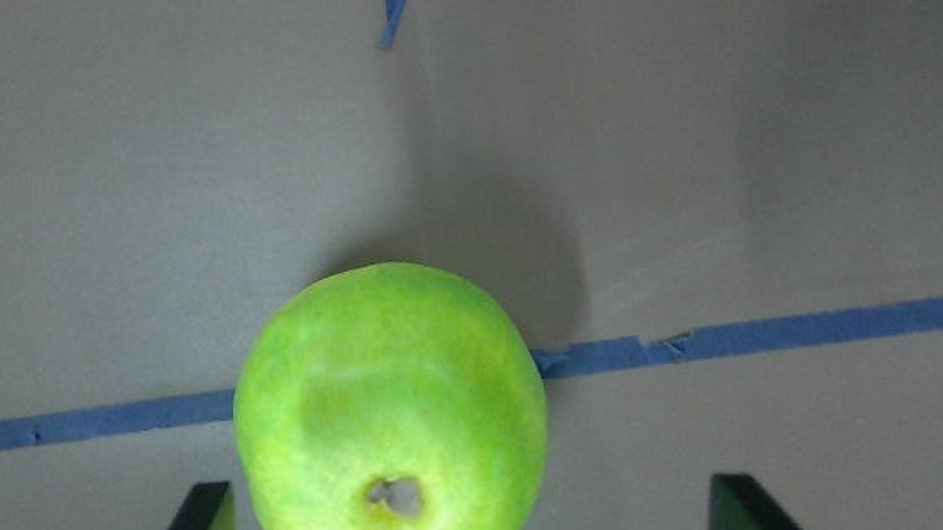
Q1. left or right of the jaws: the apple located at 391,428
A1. left

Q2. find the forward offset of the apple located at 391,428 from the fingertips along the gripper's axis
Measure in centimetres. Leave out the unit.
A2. 1

